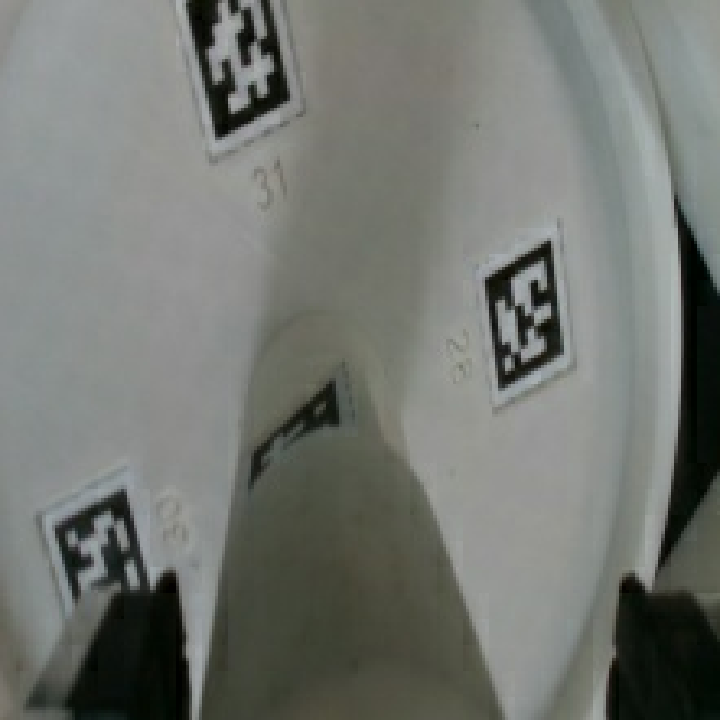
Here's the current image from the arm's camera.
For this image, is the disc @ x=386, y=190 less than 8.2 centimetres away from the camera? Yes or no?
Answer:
No.
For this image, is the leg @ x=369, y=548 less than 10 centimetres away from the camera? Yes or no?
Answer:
Yes.
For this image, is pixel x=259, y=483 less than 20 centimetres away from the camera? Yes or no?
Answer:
Yes.
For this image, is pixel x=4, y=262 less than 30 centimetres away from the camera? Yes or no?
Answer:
Yes.
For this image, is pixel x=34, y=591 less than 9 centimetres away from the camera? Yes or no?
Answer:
No.
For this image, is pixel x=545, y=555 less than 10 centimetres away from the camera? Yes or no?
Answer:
No.
